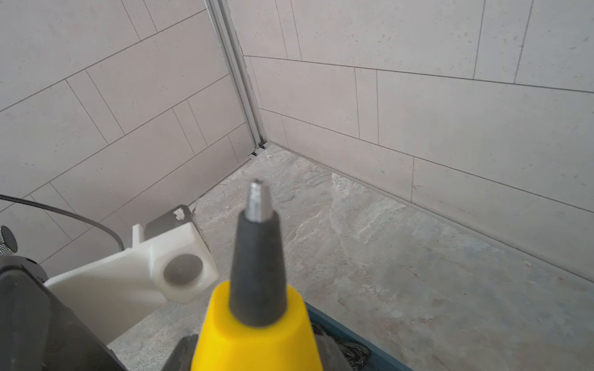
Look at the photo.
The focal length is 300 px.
The point at (527, 159) sits 36.7 cm from the camera.
Checking the point at (154, 99) against the point at (488, 254), the one with less depth is the point at (488, 254).
The point at (576, 78) has a depth from the camera of 30.2 cm.
In this photo, of the point at (22, 58) and the point at (197, 107), the more distant one is the point at (197, 107).
The range from the camera to the point at (579, 280) is 38.8 cm.
Between the point at (197, 107) and the point at (22, 58), the distance is 32.5 cm.
